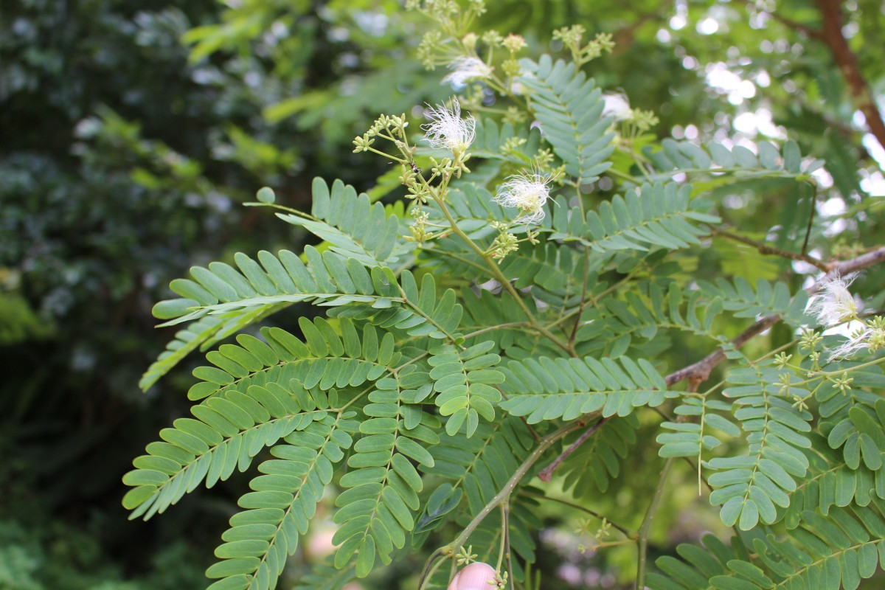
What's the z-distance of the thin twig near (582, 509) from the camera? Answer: The thin twig near (582, 509) sits about 358 mm away.
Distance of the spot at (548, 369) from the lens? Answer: Roughly 323 mm from the viewpoint.
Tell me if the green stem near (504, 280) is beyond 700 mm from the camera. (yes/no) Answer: no
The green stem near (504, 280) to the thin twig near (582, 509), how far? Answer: They're about 105 mm apart.
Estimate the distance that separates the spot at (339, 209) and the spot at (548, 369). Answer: Just about 103 mm.
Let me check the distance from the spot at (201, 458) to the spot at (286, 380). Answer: My estimate is 39 mm.
